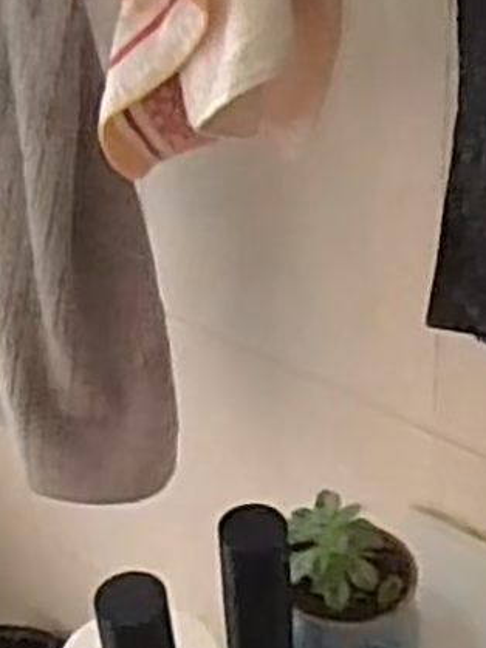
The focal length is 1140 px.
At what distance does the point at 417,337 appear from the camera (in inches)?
34.02

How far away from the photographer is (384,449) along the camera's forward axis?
0.925 m

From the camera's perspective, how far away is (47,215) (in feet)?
2.460

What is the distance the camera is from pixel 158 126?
2.274ft

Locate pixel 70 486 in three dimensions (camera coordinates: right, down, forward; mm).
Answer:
(-136, 128, 885)

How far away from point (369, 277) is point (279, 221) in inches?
3.45

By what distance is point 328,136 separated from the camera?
868 millimetres

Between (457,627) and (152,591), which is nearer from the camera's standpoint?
(152,591)

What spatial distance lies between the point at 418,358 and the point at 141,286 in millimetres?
220

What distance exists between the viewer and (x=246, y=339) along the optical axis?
0.979m

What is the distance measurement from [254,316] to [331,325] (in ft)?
0.240

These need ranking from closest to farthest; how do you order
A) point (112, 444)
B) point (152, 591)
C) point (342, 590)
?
1. point (152, 591)
2. point (342, 590)
3. point (112, 444)

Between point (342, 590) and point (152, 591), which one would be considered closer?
point (152, 591)

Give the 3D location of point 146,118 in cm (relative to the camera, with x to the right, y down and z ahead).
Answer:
(-5.9, -12.4, 68.6)

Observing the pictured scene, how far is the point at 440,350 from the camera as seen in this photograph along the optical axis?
0.857m

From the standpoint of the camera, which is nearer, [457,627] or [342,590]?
[342,590]

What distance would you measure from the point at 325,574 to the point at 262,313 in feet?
0.998

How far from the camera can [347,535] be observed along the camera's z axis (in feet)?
2.344

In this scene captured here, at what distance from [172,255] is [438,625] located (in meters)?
0.378

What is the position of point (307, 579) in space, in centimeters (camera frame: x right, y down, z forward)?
(4.0, 16.0, 70.9)

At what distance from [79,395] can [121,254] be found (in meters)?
0.116

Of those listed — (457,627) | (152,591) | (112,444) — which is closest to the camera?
(152,591)

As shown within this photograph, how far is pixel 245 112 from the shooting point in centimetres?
66.9
